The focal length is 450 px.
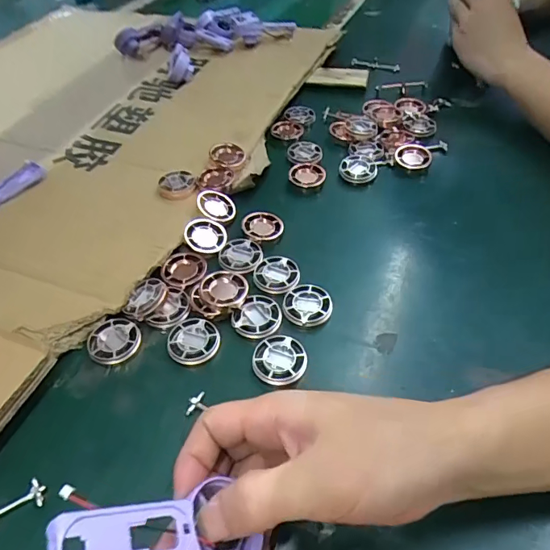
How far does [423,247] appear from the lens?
42.4 centimetres

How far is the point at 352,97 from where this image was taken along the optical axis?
612mm

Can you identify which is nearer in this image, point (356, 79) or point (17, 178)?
point (17, 178)

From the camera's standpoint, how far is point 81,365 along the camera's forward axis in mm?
345

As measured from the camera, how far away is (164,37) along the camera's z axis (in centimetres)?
68.8

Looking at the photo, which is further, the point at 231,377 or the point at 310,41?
the point at 310,41

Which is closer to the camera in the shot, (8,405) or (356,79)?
(8,405)

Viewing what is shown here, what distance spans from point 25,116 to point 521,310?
67.0 cm

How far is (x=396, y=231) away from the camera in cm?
44.2

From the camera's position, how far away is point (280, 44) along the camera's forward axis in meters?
0.672

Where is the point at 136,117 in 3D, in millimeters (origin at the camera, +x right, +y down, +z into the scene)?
(-172, -197, 567)

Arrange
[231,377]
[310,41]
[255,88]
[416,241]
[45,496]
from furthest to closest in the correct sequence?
[310,41] → [255,88] → [416,241] → [231,377] → [45,496]

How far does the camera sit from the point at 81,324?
1.189ft

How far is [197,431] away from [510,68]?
1.720 feet

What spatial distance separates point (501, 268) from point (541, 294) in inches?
1.60

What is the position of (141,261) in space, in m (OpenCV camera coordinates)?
(-0.119, -0.012, 0.404)

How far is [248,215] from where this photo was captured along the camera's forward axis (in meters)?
0.437

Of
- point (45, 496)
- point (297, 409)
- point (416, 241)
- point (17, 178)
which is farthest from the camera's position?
point (17, 178)

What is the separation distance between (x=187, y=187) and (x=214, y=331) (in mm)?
178

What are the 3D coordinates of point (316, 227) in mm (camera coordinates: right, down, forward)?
(41, -47, 444)

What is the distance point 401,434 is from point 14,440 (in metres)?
0.259

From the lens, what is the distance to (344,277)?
404mm

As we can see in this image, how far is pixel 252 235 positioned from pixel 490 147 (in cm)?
30.6
